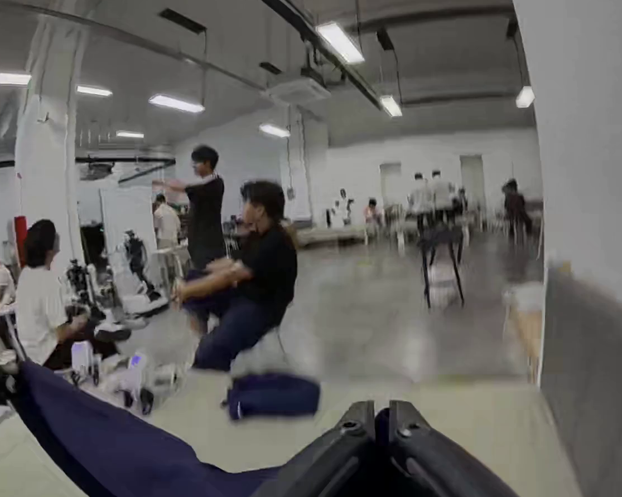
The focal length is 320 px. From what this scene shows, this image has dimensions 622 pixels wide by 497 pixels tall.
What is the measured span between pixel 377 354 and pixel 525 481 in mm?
1729

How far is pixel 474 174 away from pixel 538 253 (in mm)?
3399

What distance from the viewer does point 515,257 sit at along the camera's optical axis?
4.275m

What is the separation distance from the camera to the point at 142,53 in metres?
5.951

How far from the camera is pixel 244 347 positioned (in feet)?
4.919

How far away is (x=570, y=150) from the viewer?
26.18 inches

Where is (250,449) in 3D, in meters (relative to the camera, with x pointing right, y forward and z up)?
(-0.181, 0.706, -0.504)

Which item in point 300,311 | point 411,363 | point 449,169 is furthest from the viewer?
point 449,169

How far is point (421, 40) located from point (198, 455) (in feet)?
28.482

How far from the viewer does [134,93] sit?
7.646m

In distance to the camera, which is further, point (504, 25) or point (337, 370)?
point (504, 25)

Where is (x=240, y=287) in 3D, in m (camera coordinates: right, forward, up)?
(-0.376, 1.652, -0.200)

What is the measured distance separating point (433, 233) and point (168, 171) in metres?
10.467

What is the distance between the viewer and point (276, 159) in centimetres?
926.8

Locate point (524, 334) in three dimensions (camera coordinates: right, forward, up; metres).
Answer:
(1.484, 1.824, -0.609)

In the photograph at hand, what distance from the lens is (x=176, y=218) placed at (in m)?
6.240

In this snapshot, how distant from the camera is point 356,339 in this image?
2431 millimetres

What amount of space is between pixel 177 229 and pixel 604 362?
6.743 m

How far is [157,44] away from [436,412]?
20.095 ft

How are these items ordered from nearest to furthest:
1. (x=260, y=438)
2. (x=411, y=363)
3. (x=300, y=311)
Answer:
(x=260, y=438), (x=411, y=363), (x=300, y=311)

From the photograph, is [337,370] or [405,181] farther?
[405,181]

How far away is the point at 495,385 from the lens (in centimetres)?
76.0

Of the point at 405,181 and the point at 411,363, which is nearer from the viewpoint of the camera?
the point at 411,363
